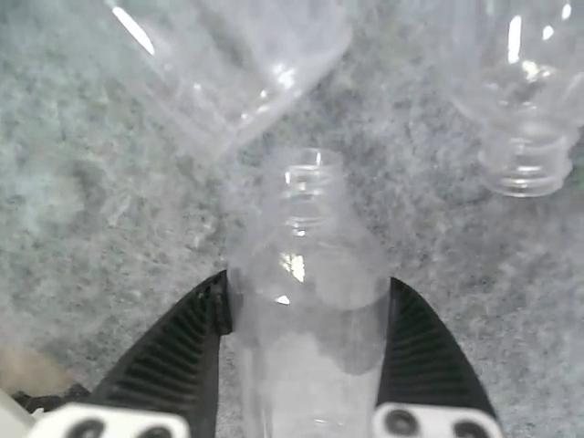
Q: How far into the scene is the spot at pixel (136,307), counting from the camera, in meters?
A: 0.140m
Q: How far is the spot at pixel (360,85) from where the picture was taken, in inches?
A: 4.5in
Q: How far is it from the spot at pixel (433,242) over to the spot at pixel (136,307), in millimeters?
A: 102mm
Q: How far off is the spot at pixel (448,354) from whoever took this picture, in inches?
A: 3.7in
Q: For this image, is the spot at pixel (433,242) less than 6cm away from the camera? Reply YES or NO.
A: NO
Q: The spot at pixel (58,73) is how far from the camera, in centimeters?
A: 11.1cm
